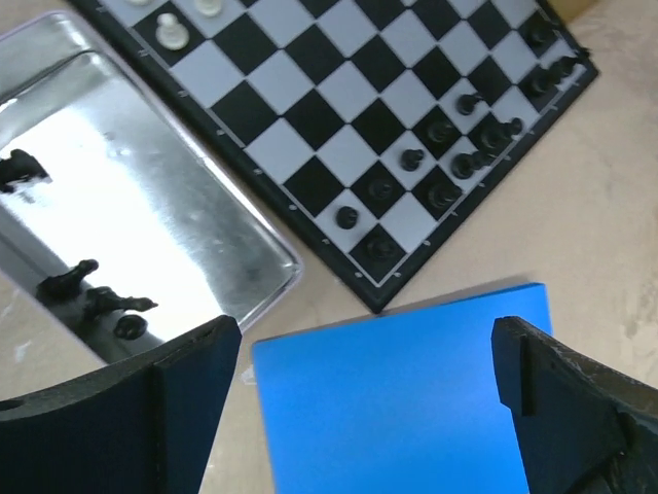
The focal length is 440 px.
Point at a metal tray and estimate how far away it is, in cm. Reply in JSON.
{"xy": [138, 206], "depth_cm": 27.6}
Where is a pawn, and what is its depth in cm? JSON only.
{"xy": [59, 287], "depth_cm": 24.8}
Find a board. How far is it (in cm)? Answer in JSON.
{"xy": [313, 84], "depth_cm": 29.7}
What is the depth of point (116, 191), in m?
0.272
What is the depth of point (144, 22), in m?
0.265
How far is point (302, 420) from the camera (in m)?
0.302
